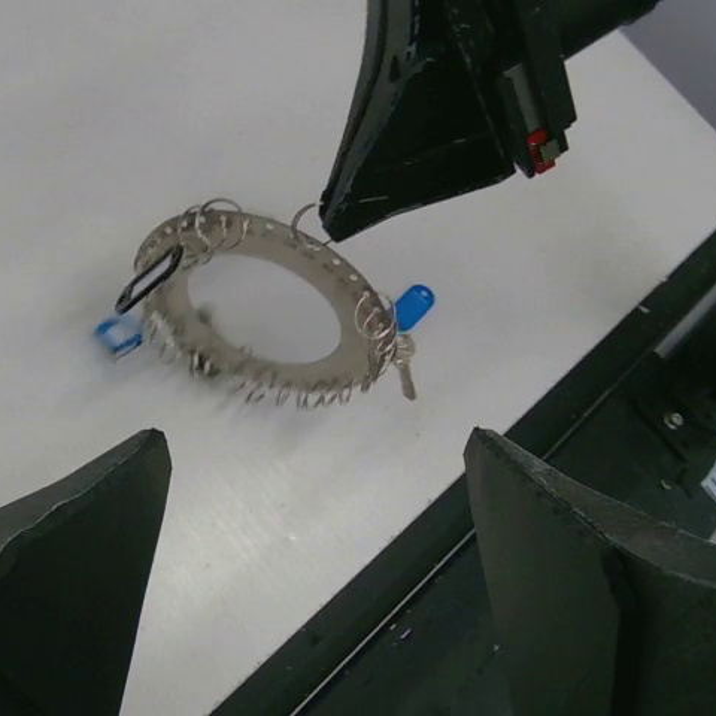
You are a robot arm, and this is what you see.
Input: If the picture were reflected across its vertical centre line, is the loose blue-capped key at (x=415, y=305) then to the left or right of the blue key at (x=118, y=337)?
Output: left
Input: To stack the loose blue-capped key at (x=415, y=305) on top of the blue key at (x=118, y=337), which way across the picture must the loose blue-capped key at (x=415, y=305) be moved, left or right?
Output: left
